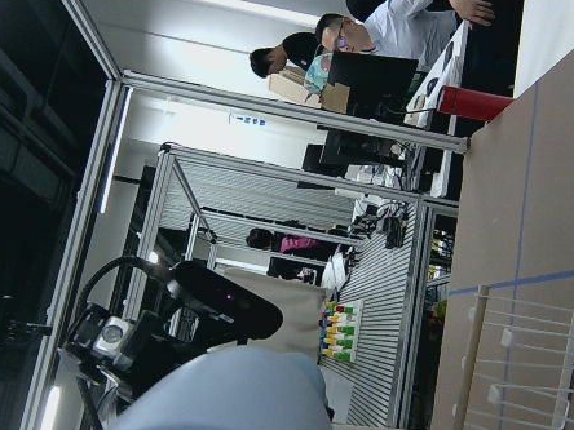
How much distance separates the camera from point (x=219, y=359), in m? Looks like 0.173 metres.
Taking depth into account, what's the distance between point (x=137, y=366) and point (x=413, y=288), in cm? Estimated: 176.2 centimetres.
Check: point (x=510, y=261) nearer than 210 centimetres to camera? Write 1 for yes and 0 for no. 1
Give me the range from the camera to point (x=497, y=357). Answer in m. Close to 1.110 metres.
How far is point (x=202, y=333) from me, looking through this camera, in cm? It's roughly 43.7 centimetres from the lens.
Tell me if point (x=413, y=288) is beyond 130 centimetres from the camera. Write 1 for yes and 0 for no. 1
